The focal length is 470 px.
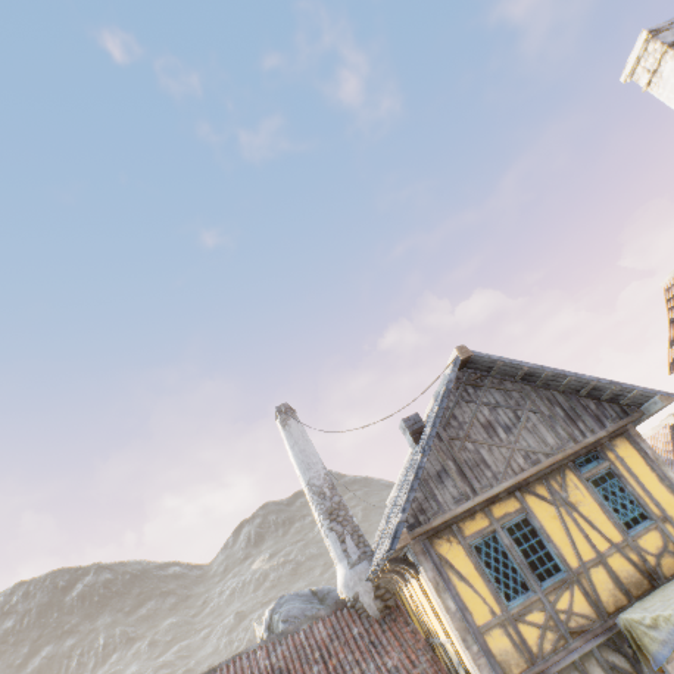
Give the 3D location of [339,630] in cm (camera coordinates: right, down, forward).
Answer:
(6, 803, 1218)

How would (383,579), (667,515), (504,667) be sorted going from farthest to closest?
(383,579), (667,515), (504,667)

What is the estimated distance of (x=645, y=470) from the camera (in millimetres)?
10126

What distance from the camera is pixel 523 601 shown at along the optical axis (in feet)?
28.2

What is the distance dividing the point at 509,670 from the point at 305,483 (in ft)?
26.2

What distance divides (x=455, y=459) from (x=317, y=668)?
672cm

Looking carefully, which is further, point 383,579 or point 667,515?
point 383,579

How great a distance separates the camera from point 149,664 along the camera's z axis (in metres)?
67.4

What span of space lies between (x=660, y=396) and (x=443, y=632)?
6.76 m

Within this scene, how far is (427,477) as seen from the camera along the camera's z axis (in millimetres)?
9655

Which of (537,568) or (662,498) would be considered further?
(662,498)

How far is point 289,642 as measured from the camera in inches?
481

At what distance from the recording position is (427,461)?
9852 millimetres

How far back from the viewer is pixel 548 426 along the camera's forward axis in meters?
10.4

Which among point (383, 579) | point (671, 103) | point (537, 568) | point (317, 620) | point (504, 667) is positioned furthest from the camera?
point (671, 103)

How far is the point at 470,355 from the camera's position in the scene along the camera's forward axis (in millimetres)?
10560

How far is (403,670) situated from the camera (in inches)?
418

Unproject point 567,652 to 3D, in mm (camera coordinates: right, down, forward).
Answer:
(4154, 5734, 8118)

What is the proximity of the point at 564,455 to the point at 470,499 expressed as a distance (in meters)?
2.35

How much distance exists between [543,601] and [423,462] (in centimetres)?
339

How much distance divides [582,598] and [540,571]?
32.7 inches

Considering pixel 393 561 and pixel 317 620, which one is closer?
pixel 393 561

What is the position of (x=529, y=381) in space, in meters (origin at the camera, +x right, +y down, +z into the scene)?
(4.45, 1.11, 10.93)
